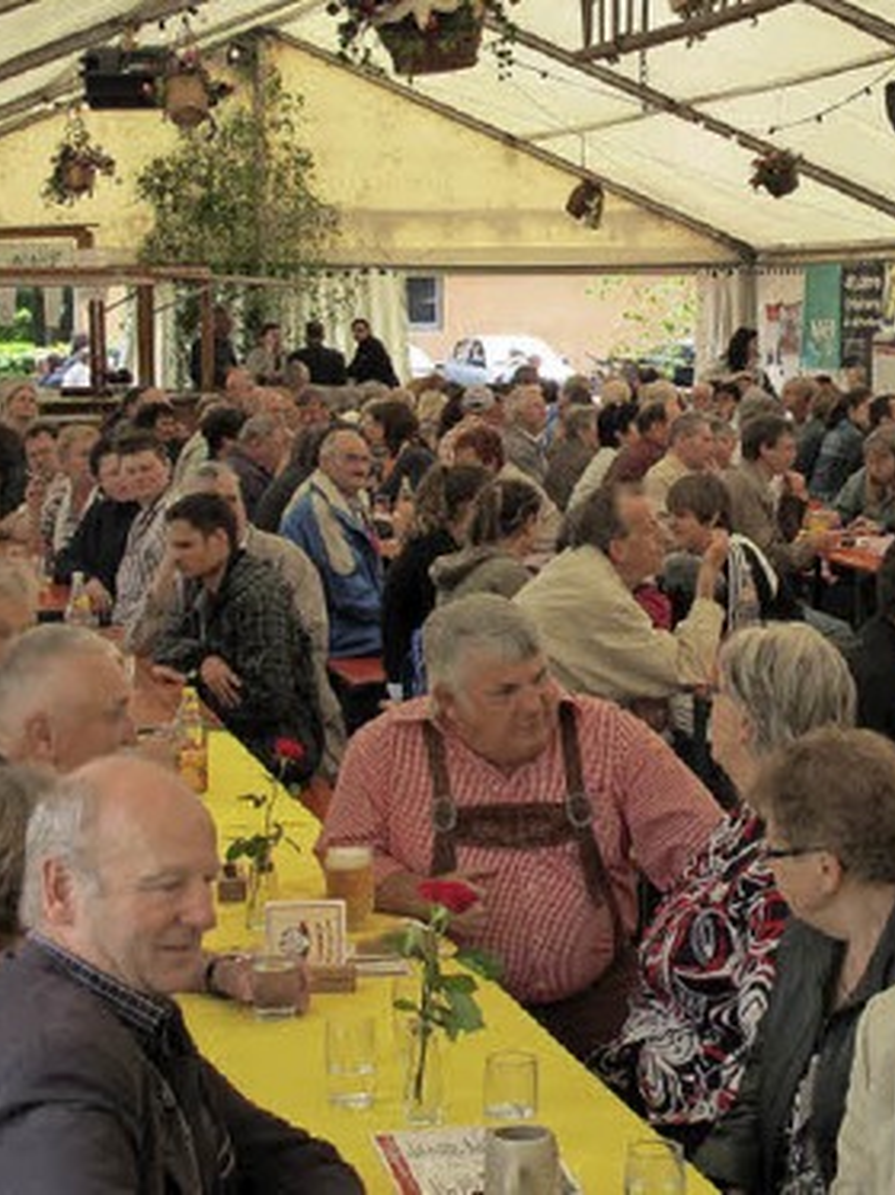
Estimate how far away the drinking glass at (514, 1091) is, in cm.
371.3
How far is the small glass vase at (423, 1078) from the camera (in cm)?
378.1
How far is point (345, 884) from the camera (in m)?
4.836
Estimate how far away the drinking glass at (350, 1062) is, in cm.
387.9
